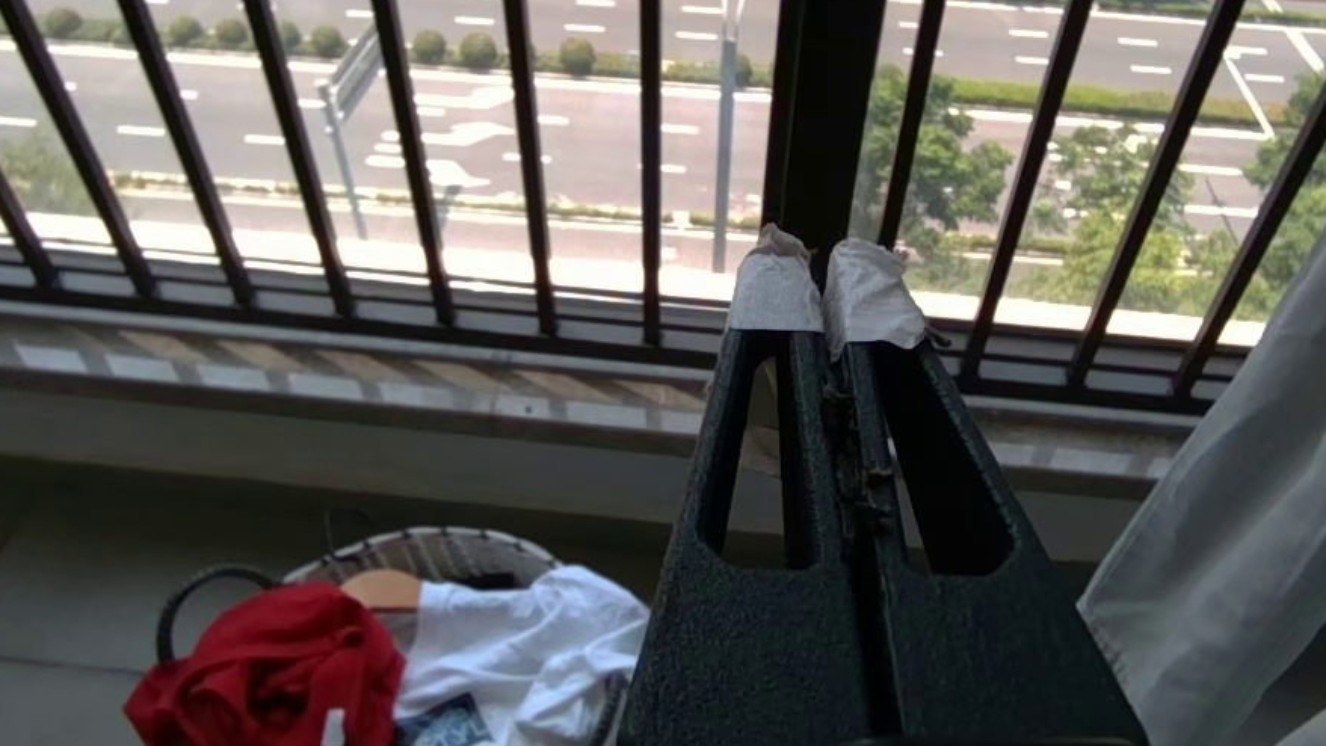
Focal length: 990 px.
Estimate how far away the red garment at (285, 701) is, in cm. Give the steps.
Physical size ≈ 22.7 cm
Endpoints: (129, 699), (391, 703)
Size in pixels = √((391 - 129)² + (703 - 699)²) = 262 px
Distance = focal length · physical size / size in pixels = 990 · 22.7 / 262 = 85.8 cm
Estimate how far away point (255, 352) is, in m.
1.216
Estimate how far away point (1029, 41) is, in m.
0.913
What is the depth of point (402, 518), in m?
1.349
